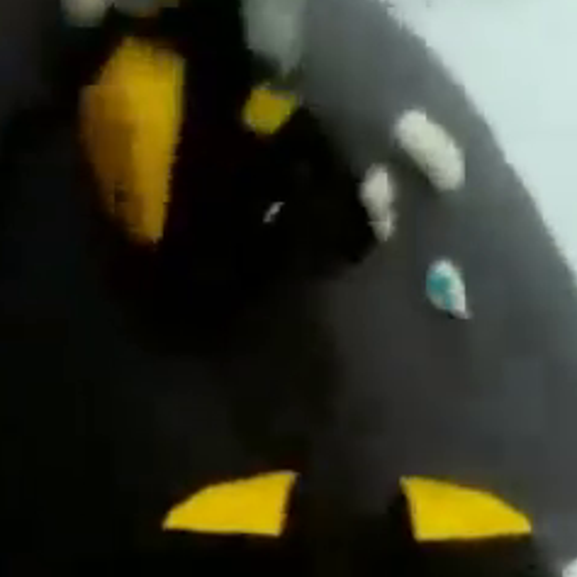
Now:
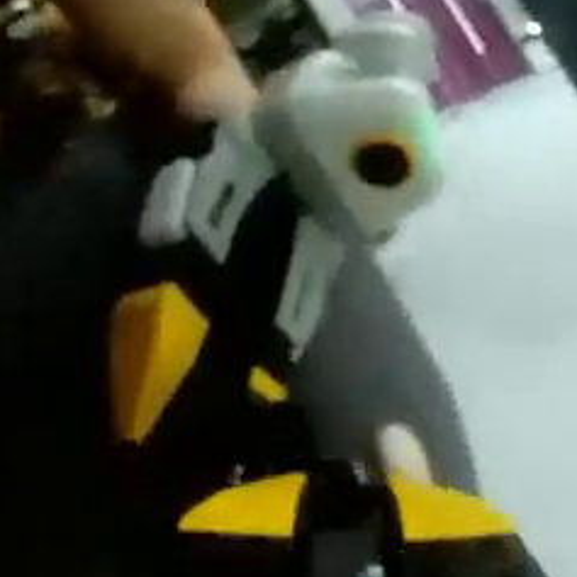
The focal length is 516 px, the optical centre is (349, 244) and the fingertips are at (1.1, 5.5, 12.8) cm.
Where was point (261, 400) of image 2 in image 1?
[265, 130]
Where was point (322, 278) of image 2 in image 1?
out of view
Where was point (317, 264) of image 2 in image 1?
out of view
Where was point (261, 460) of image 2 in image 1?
[295, 203]
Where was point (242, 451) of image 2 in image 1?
[274, 192]
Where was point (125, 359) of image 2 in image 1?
[107, 152]
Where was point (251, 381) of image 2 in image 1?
[249, 114]
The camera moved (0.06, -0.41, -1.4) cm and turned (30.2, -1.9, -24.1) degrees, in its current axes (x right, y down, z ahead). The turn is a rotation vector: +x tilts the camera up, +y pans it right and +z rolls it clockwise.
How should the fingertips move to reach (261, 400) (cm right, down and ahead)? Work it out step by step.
Same point in image 1: (265, 130)
Lens distortion: too large to triangulate
Depth ≈ 16.9 cm
Right of the camera ≈ -3.0 cm
Down from the camera ≈ 5.3 cm
From the fingertips = (right, down, depth) - fingertips = (-3.0, 5.3, 16.9) - (1.1, 5.5, 12.8) = (-4.1, -0.2, 4.1) cm
If I closed now, would that point be between the fingertips? no
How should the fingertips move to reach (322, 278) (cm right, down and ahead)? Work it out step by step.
Same point in image 1: out of view, so can't triangulate
Depth ≈ 22.9 cm
Right of the camera = (x - centre x) × depth / focal length = (322 - 349) × 22.9 / 516 = -1.2 cm
Down from the camera = (y - centre y) × depth / focal length = (278 - 244) × 22.9 / 516 = 1.5 cm
From the fingertips = (right, down, depth) - fingertips = (-1.2, 1.5, 22.9) - (1.1, 5.5, 12.8) = (-2.3, -4.0, 10.1) cm
If I closed now, would that point be between the fingertips? no
